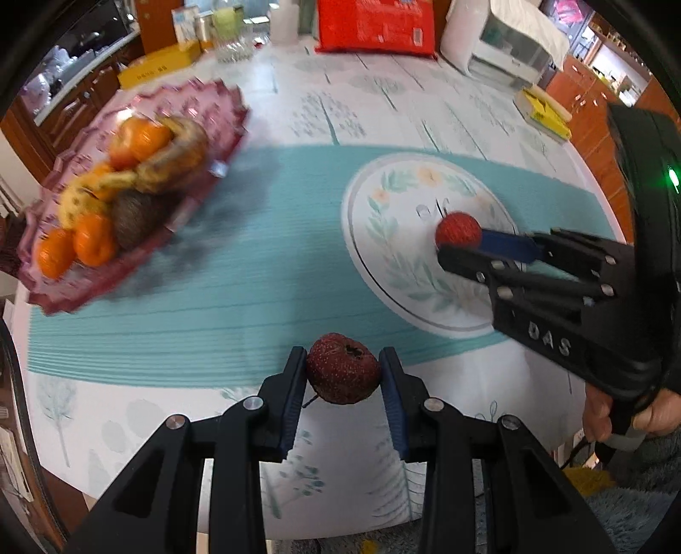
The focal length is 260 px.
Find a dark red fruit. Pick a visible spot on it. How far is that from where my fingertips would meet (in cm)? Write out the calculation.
Where the fingertips would meet: at (338, 357), depth ≈ 13.1 cm
Dark red fruit: at (344, 372), depth ≈ 10.2 cm
Ahead = object depth - fingertip depth = 10.2 - 13.1 = -2.9 cm
Right of the fingertips ≈ 0.2 cm
Down from the fingertips ≈ -0.1 cm
Distance = √(ahead² + right² + down²) = √((-2.9)² + 0.2² + (-0.1)²) = 2.9 cm
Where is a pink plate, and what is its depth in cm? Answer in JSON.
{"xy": [213, 105], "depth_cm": 19.2}
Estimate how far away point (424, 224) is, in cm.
22.8
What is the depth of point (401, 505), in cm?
14.5
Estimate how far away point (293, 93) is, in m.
0.286
